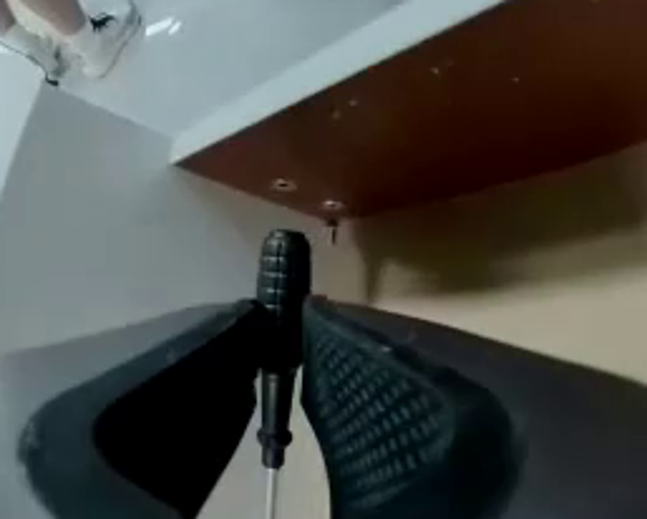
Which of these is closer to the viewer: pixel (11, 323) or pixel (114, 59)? Pixel (11, 323)
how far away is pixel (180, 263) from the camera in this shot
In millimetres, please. Roughly 142 mm
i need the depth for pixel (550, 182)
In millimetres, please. Roughly 140 mm
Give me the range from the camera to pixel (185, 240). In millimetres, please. Roughly 143 mm
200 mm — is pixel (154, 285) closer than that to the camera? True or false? True
